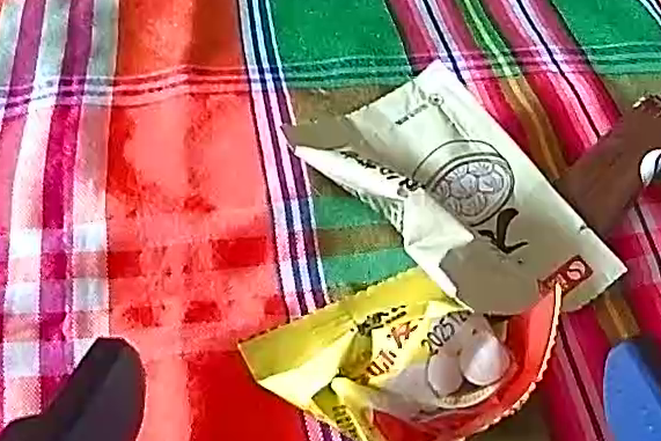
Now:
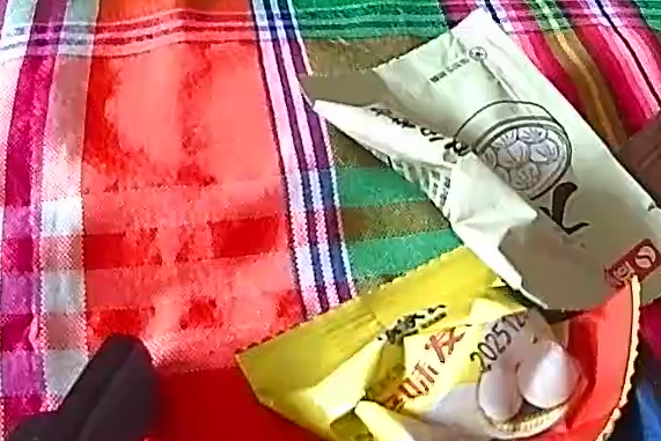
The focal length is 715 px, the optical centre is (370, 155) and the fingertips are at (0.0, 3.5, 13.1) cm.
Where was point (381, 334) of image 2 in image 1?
[353, 327]
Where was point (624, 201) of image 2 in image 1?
[558, 224]
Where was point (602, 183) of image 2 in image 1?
[539, 208]
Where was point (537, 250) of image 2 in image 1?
[474, 267]
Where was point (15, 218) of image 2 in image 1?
[51, 237]
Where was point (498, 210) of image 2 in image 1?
[442, 234]
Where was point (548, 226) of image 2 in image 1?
[485, 247]
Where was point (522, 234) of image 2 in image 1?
[461, 254]
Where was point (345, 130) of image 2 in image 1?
[319, 169]
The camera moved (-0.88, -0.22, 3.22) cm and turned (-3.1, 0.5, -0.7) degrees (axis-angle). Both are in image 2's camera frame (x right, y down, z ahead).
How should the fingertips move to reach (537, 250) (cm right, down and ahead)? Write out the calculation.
Match in image 1: (474, 267)
Lens distortion: small
With the camera's turn undone = (474, 267) rotated by (3.1, -0.5, 0.7) degrees = (466, 229)
Shift in x = 466 - 537 = -71 px
Pixels from centre = 466 - 370 = 96 px
Depth = (focal length × move right - pixels from centre × move ahead) / shift = (715 × (-0.88) - 96 × 3.22) / (-71) = (-629.2 - 309.12) / (-71) = -938.32 / (-71) = 13.2 cm
Right of the camera = (x - centre x) × depth / focal length = (537 - 370) × 13.2 / 715 = 3.1 cm
Down from the camera = (y - centre y) × depth / focal length = (250 - 155) × 13.2 / 715 = 1.8 cm
From the fingertips = (right, down, depth) - fingertips = (3.1, 1.8, 13.2) - (0.0, 3.5, 13.1) = (3.1, -1.7, 0.1) cm
Would the fingertips close on that exact spot? maybe
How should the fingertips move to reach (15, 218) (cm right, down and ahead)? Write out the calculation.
Match in image 1: (51, 237)
Lens distortion: too large to triangulate
Depth ≈ 12.8 cm
Right of the camera ≈ -7.0 cm
Down from the camera ≈ 1.2 cm
From the fingertips = (right, down, depth) - fingertips = (-7.0, 1.2, 12.8) - (0.0, 3.5, 13.1) = (-7.0, -2.3, -0.3) cm
Would the fingertips close on that exact spot? no
